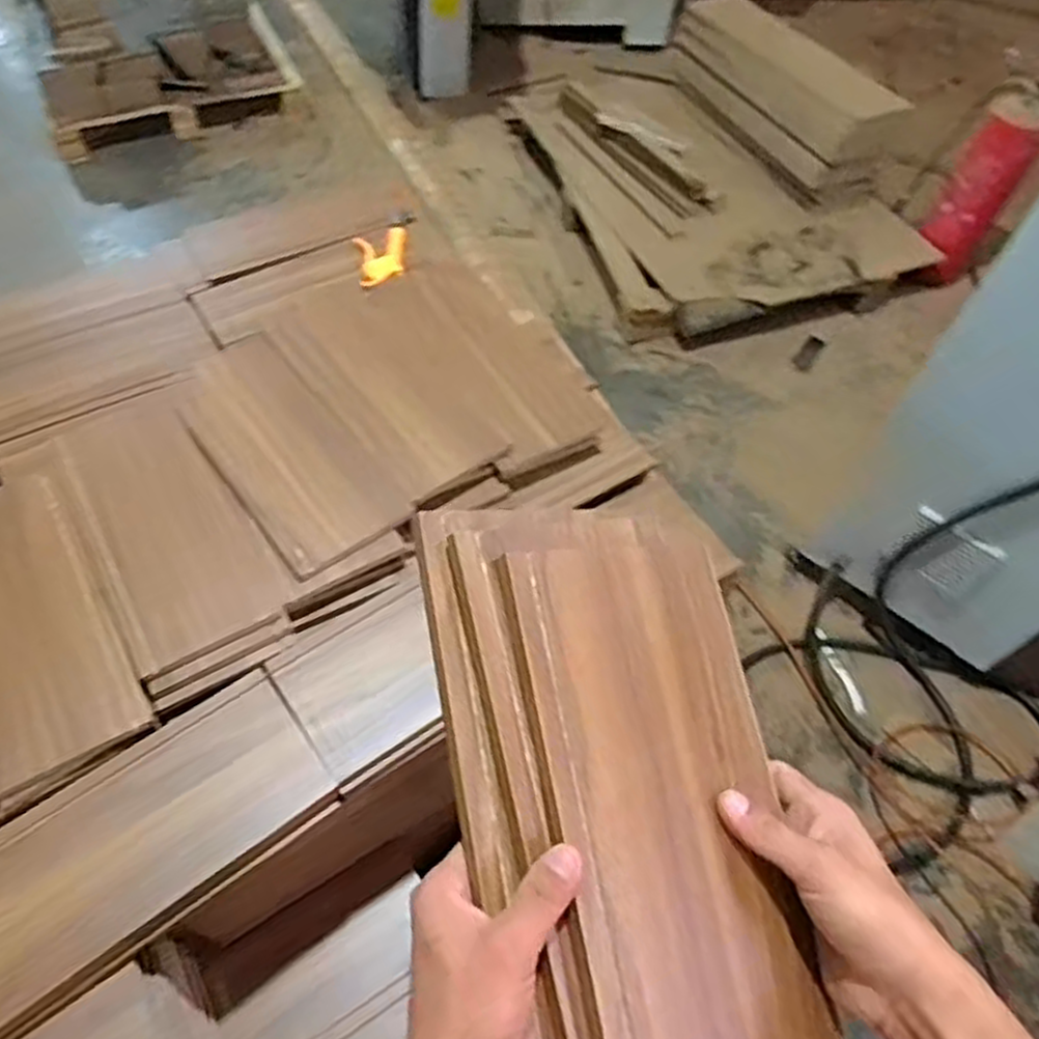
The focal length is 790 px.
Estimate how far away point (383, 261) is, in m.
1.190
